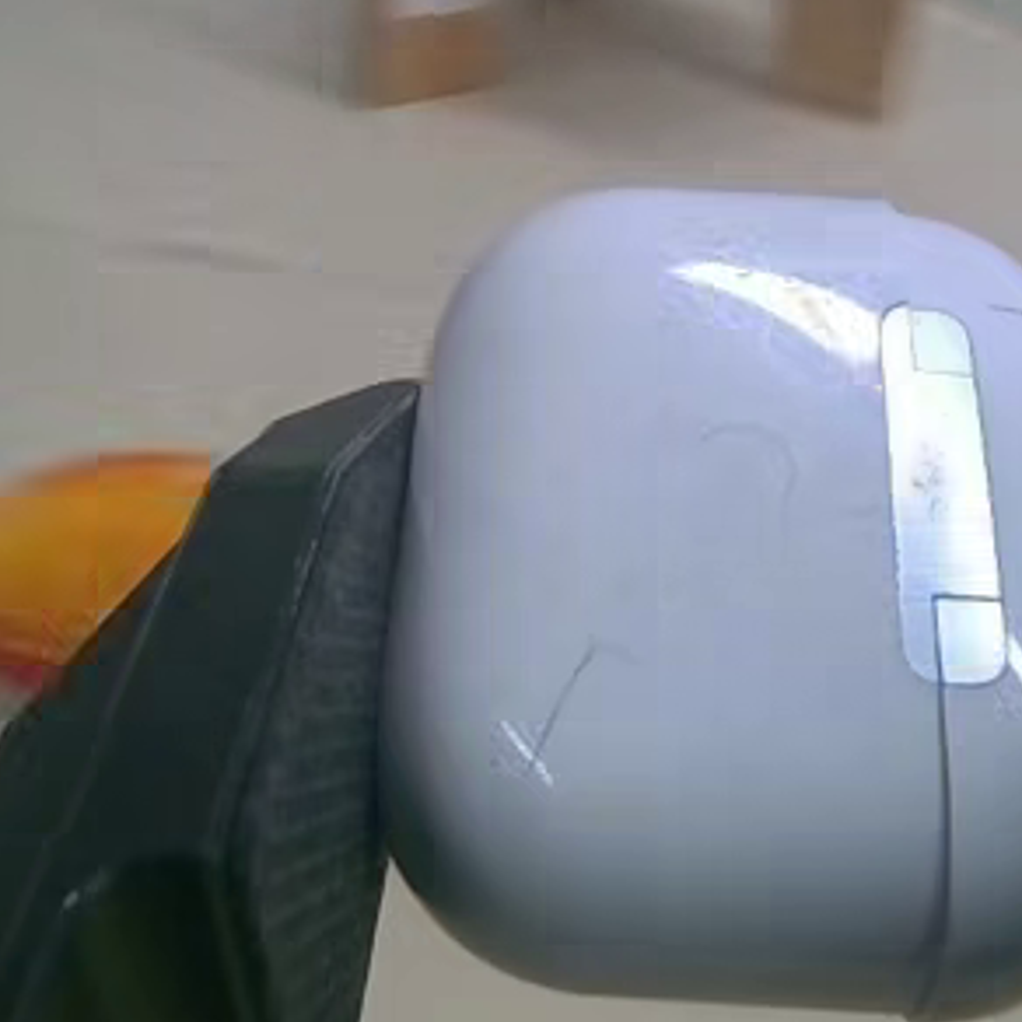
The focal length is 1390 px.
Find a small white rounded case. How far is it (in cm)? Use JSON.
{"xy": [764, 694], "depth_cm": 7.6}
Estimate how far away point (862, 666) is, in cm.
7.7
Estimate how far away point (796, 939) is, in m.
0.073
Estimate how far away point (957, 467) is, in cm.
8.5
